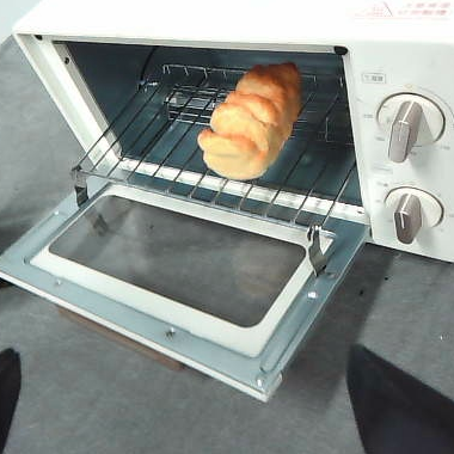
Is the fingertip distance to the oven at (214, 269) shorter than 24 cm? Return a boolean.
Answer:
false
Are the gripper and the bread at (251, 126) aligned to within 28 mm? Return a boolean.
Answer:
false
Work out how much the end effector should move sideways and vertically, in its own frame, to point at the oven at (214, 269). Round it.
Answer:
Aligning the claw with the oven at (214, 269) in the gripper's own frame takes 3 cm to the right and 13 cm down.
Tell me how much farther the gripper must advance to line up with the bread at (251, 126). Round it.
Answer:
The axial distance from the jaws to the bread at (251, 126) is 30 cm.
